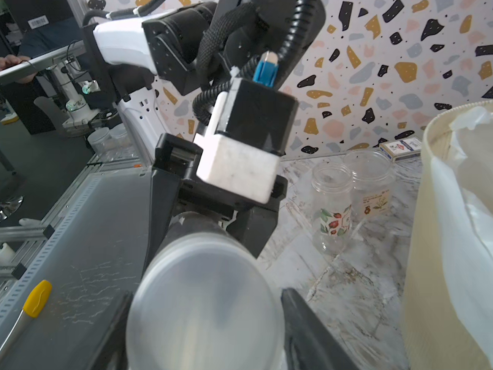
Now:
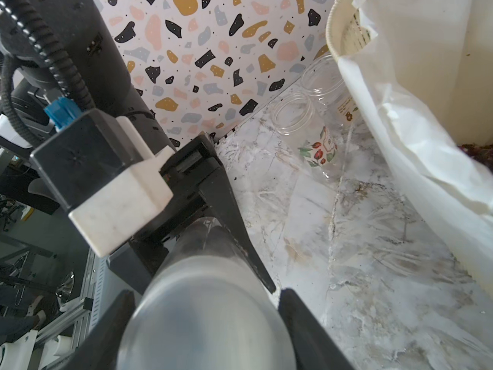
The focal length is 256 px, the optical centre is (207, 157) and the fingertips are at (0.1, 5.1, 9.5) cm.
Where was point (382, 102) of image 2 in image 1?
[467, 203]
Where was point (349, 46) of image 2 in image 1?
[439, 153]
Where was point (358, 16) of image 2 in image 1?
[449, 136]
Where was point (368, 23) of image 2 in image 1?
[458, 145]
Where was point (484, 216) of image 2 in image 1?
out of view
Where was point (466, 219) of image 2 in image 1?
out of view
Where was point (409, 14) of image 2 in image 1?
[480, 158]
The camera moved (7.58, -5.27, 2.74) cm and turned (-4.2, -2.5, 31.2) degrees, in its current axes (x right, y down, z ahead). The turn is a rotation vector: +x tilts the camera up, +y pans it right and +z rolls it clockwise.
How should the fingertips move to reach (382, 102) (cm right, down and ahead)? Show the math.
Same point in image 1: (467, 203)
Lens distortion: small
With the camera's turn undone = (467, 203) rotated by (4.2, 2.5, -31.2) degrees = (473, 35)
Shift in x = 473 - 382 = 91 px
Pixels from centre = 473 - 207 = 266 px
Depth = (focal length × move right - pixels from centre × move ahead) / shift = (256 × 7.58 - 266 × 2.74) / 91 = (1940.48 - 728.84) / 91 = 1211.64 / 91 = 13.3 cm
Right of the camera ≈ 9.1 cm
Down from the camera ≈ -2.7 cm
Offset = (right, down, depth) - fingertips = (9.1, -2.7, 13.3) - (0.1, 5.1, 9.5) = (9.0, -7.8, 3.8) cm
Would the fingertips close on that exact spot? no
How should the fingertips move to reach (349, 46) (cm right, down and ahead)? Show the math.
Same point in image 1: (439, 153)
Lens distortion: small
With the camera's turn undone = (439, 153) rotated by (4.2, 2.5, -31.2) degrees = (422, 4)
Shift in x = 422 - 349 = 73 px
Pixels from centre = 422 - 207 = 215 px
Depth = (focal length × move right - pixels from centre × move ahead) / shift = (256 × 7.58 - 215 × 2.74) / 73 = (1940.48 - 589.1) / 73 = 1351.38 / 73 = 18.5 cm
Right of the camera ≈ 10.3 cm
Down from the camera ≈ -7.5 cm
Offset = (right, down, depth) - fingertips = (10.3, -7.5, 18.5) - (0.1, 5.1, 9.5) = (10.2, -12.6, 9.0) cm
Would the fingertips close on that exact spot? no
